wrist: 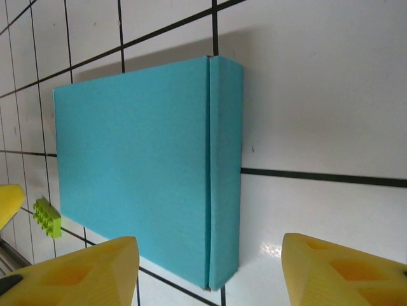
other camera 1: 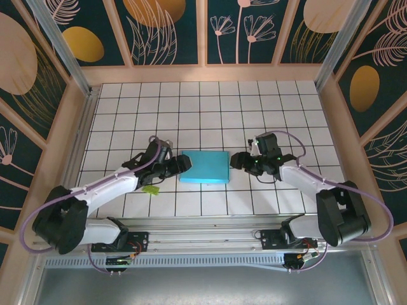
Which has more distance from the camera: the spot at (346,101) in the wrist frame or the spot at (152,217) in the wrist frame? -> spot at (152,217) in the wrist frame
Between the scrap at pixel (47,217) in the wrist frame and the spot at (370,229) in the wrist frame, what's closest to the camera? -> spot at (370,229) in the wrist frame
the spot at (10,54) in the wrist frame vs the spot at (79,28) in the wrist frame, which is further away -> spot at (10,54) in the wrist frame
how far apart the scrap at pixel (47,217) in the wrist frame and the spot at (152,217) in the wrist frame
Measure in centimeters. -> 25.4
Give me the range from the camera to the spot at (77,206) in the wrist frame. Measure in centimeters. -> 23.0
